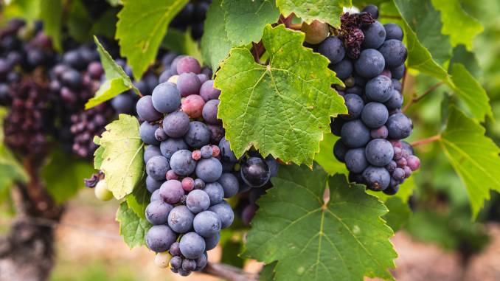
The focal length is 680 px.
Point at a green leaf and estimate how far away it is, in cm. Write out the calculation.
Position in the image: (277, 98)
Endpoints: (268, 24), (286, 161)
Span in the image = √((286 − 268)² + (161 − 24)²) = 138 px
True span ≈ 7.7 cm
Depth = focal length × true span ÷ span in the image = 680 × 7.7 ÷ 138 = 37.9 cm
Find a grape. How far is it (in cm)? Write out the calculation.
Position in the image: (166, 97)
Endpoints: (165, 82), (167, 113)
Span in the image = √((167 − 165)² + (113 − 82)²) = 31 px
True span ≈ 1.7 cm
Depth = focal length × true span ÷ span in the image = 680 × 1.7 ÷ 31 = 37.3 cm
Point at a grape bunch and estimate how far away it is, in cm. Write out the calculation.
Position in the image: (190, 168)
Endpoints: (186, 56), (195, 270)
Span in the image = √((195 − 186)² + (270 − 56)²) = 214 px
True span ≈ 11.8 cm
Depth = focal length × true span ÷ span in the image = 680 × 11.8 ÷ 214 = 37.5 cm
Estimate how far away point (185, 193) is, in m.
0.37
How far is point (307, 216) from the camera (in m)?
0.43
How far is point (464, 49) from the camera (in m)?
0.51
